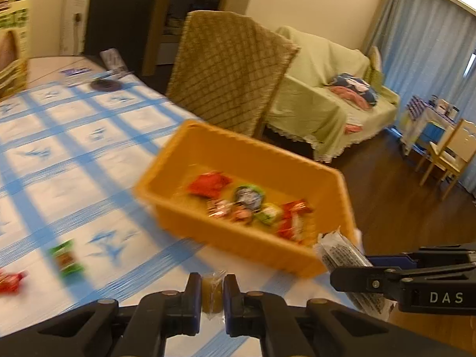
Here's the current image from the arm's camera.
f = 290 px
the red candy at <209, 184> physical width:
4 cm.
the orange basket at <200, 147> distance from the red candy at <209, 184>:
9 cm.
